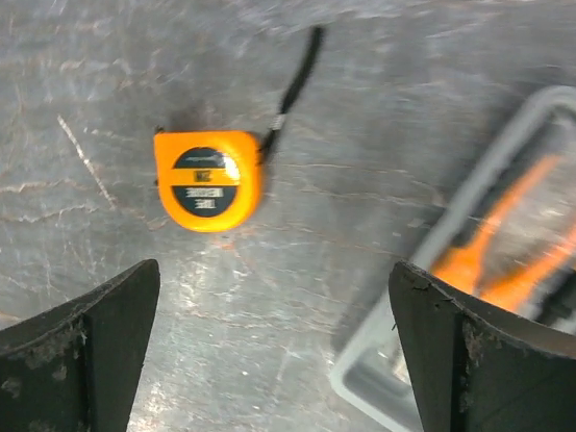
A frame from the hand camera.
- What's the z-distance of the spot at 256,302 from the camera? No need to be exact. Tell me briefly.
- It's 26 cm away.
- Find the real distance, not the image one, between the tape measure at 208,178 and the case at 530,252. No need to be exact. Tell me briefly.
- roughly 17 cm
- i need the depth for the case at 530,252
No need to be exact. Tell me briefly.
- Maybe 21 cm.
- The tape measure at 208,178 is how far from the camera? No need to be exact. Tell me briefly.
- About 23 cm.
